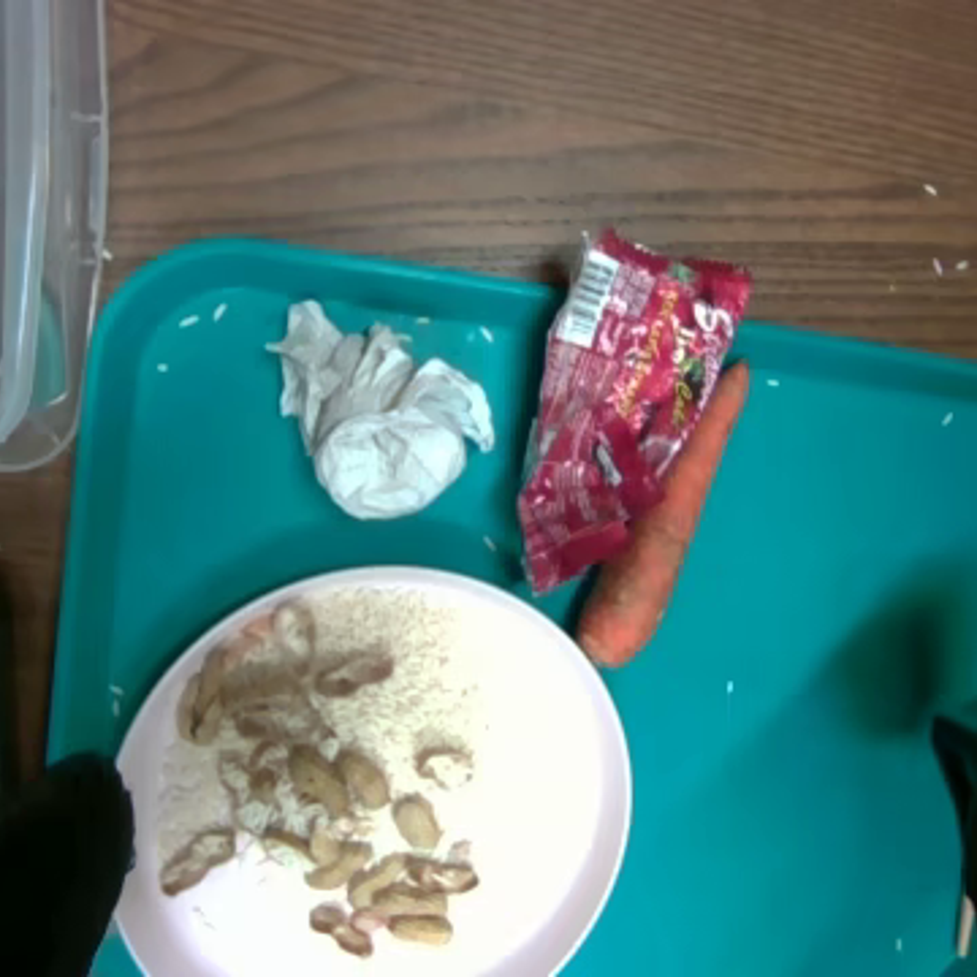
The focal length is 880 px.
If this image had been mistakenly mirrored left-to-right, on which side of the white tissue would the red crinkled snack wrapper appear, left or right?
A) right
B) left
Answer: B) left
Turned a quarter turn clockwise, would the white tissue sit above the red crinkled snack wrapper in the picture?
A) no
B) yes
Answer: B) yes
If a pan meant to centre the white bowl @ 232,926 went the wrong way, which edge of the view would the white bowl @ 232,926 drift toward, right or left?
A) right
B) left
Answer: B) left
